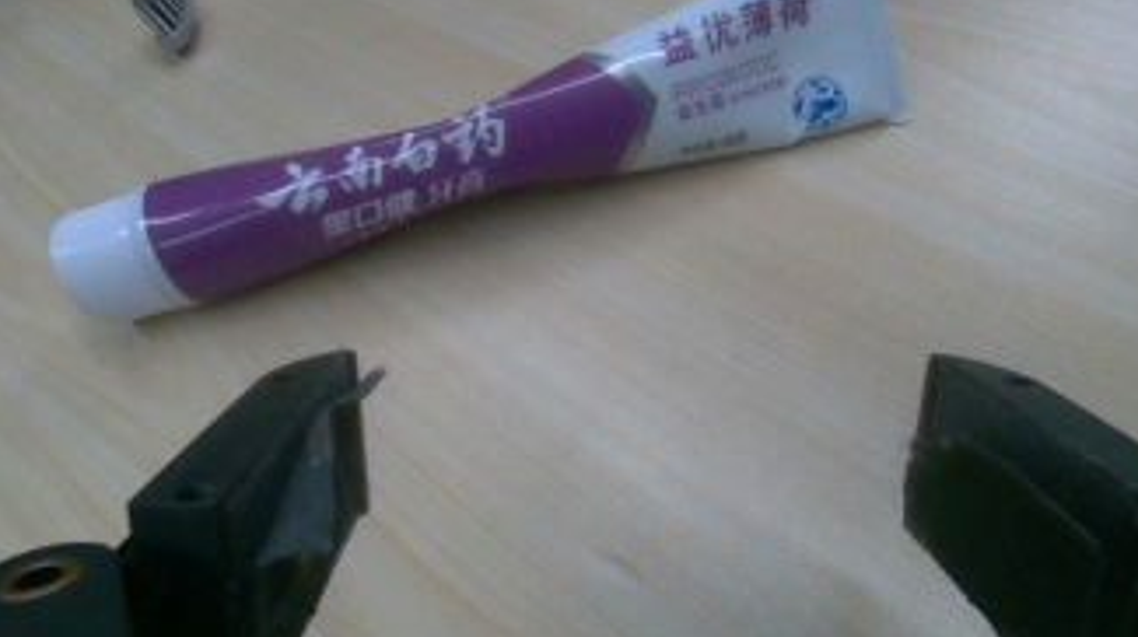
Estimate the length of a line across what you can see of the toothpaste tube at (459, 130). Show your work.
True span ≈ 19.4 cm
Opposite edges: (50, 237), (883, 21)
Span in pixels = √((883 - 50)² + (237 - 21)²) = 861 px
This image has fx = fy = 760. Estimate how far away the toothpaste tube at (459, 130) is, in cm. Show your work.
Depth = focal length · true span / span in pixels = 760 · 19.4 / 861 = 17.1 cm
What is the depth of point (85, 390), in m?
0.18
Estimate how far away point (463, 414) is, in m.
0.16
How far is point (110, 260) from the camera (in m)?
0.17
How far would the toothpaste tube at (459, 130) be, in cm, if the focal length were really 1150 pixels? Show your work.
Depth = focal length · true span / span in pixels = 1150 · 19.4 / 861 = 25.9 cm
